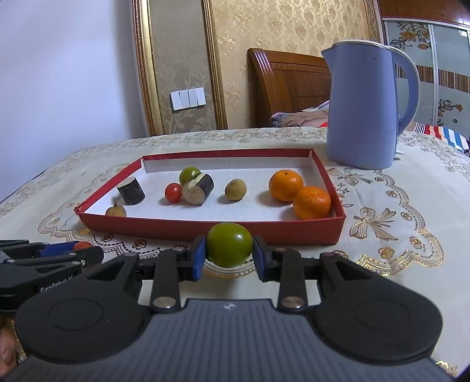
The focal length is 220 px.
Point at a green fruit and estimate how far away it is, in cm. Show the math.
Position in the image: (229, 241)
Opposite edges: (229, 222), (229, 267)
Size in pixels = 267 - 222 = 45 px
Actual size ≈ 2.9 cm
Depth = focal length · actual size / size in pixels = 220 · 2.9 / 45 = 14.2 cm
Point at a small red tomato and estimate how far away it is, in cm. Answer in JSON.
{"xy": [173, 189], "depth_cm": 30.0}
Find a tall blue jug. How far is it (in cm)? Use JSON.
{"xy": [366, 125], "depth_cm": 31.6}
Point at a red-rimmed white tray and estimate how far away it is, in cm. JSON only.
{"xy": [255, 210], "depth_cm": 26.6}
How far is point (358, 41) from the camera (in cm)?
26.2
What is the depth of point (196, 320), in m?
0.050
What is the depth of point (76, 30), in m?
0.643
